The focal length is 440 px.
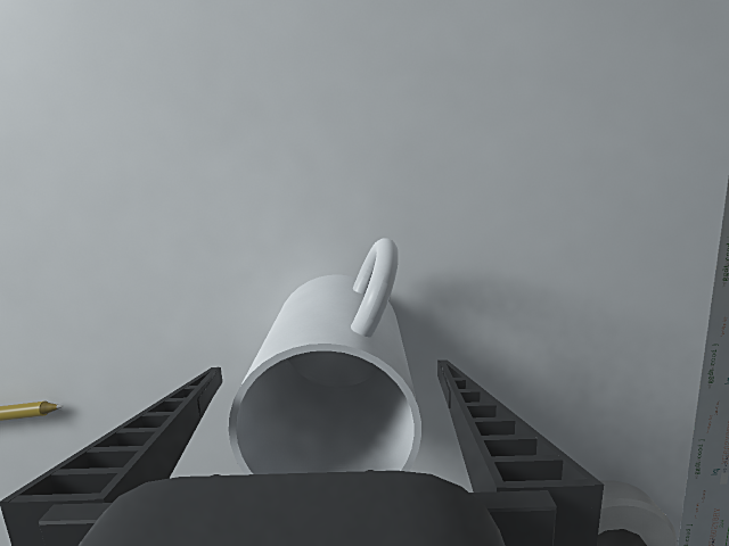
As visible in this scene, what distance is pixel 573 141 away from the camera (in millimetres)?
251

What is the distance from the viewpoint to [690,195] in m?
0.259

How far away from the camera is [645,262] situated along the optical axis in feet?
0.881

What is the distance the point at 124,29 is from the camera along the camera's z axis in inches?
9.20

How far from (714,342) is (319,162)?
1.447 m

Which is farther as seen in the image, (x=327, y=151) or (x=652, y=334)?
(x=652, y=334)

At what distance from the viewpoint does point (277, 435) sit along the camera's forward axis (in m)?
0.213

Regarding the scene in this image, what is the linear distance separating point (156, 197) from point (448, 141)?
0.172m

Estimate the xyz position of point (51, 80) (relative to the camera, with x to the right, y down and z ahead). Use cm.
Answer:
(-17.1, -10.6, 23.9)

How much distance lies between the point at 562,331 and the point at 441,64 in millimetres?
178

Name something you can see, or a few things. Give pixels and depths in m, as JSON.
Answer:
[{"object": "mug", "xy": [330, 388], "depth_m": 0.280}]

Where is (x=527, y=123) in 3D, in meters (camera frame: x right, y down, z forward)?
(0.093, -0.085, 0.248)

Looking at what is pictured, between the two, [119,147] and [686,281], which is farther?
[686,281]

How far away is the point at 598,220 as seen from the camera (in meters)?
0.262

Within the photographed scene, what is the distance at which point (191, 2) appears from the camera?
0.758 ft

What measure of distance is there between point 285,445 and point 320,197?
136 millimetres

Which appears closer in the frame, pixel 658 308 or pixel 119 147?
pixel 119 147

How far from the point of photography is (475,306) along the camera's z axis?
274 millimetres
